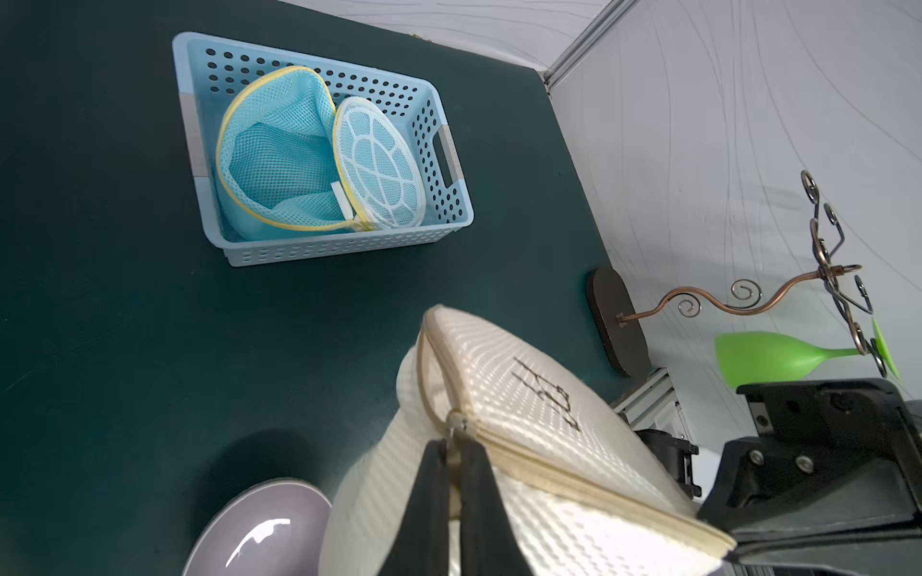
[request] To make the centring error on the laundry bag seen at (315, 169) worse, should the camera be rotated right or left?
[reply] right
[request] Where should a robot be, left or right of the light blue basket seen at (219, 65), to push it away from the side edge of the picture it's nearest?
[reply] left
